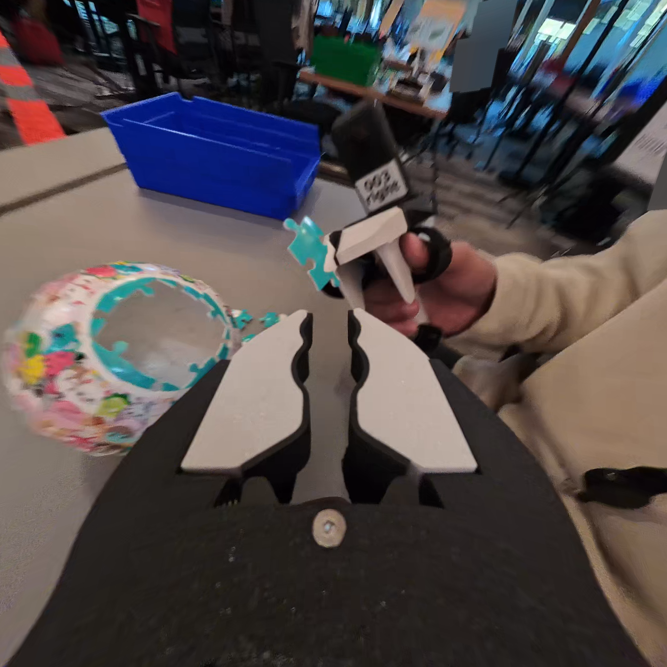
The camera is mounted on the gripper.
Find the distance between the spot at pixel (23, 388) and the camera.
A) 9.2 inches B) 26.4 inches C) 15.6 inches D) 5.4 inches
D
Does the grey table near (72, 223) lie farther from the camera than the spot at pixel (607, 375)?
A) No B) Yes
B
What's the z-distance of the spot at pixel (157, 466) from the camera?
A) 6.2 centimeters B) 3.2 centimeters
A
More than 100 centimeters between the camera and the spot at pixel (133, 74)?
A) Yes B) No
A
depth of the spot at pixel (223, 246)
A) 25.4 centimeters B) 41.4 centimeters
B
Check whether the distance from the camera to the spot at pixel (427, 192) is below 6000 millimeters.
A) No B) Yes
B
